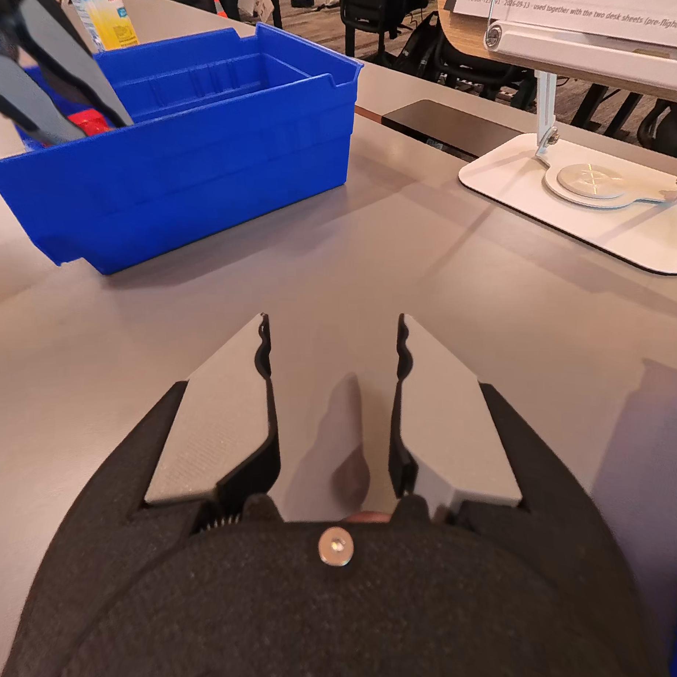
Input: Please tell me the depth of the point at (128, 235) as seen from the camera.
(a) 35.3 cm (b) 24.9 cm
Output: (b) 24.9 cm
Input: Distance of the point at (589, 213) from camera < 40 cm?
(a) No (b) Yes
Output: (b) Yes
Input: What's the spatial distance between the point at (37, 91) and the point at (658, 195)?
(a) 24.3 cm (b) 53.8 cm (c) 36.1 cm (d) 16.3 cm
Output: (b) 53.8 cm
